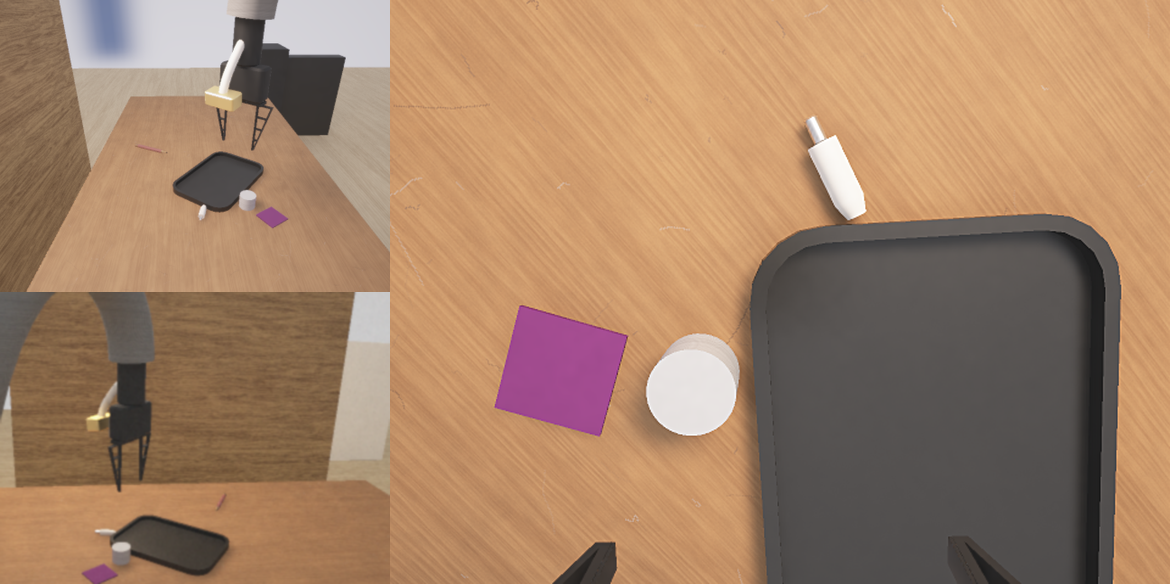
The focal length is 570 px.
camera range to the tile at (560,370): 23.8 centimetres
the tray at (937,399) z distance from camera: 24.3 centimetres
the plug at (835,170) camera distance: 21.9 centimetres
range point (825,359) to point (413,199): 17.9 centimetres
